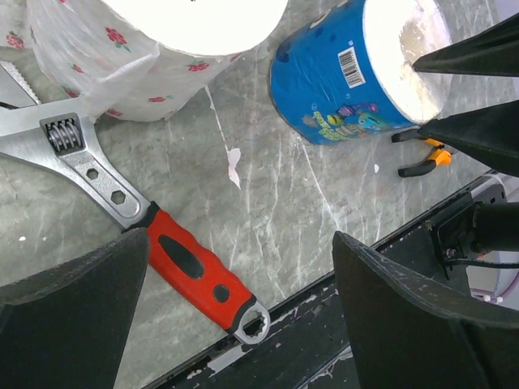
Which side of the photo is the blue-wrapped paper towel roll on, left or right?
right

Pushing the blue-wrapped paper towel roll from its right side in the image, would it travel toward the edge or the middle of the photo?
the middle

